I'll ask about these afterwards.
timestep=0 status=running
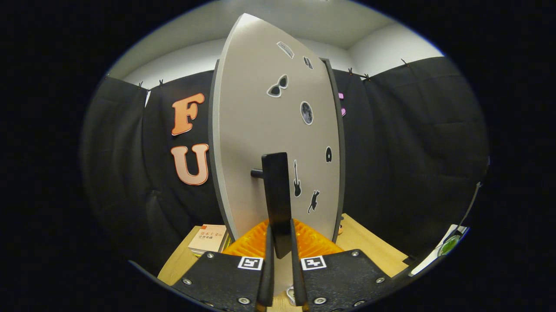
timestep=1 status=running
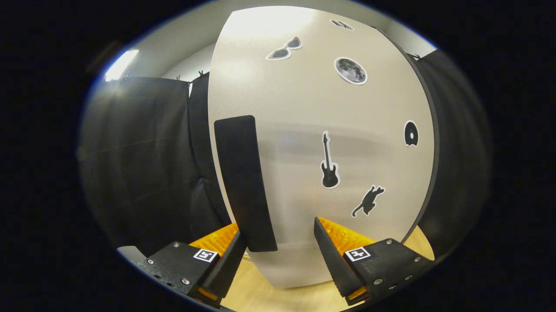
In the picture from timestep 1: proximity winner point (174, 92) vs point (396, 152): point (396, 152)
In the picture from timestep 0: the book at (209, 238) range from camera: 20.7 inches
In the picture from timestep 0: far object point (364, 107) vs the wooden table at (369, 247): point (364, 107)
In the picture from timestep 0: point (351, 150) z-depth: 38.0 inches
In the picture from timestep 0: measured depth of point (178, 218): 29.8 inches
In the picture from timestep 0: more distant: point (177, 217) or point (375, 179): point (375, 179)
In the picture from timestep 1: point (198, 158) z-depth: 36.6 inches
